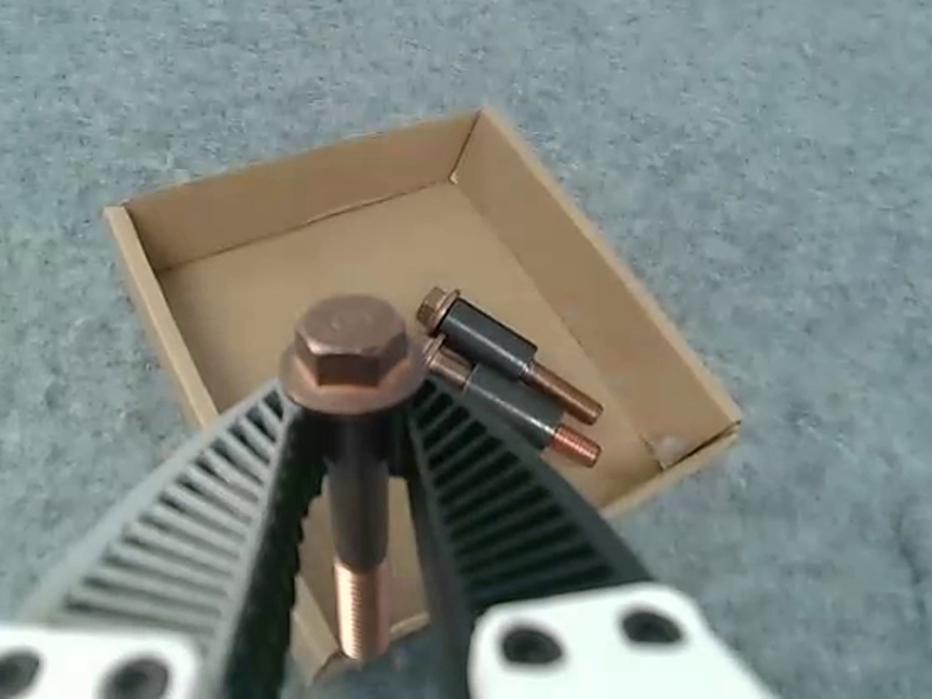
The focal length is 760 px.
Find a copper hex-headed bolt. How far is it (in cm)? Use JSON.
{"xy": [474, 334], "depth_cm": 27.5}
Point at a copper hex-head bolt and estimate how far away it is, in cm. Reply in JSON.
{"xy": [350, 364], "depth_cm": 10.5}
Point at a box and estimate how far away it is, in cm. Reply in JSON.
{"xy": [447, 203], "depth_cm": 33.8}
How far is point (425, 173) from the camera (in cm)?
33.1
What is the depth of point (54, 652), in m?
0.072
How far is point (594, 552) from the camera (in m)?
0.085
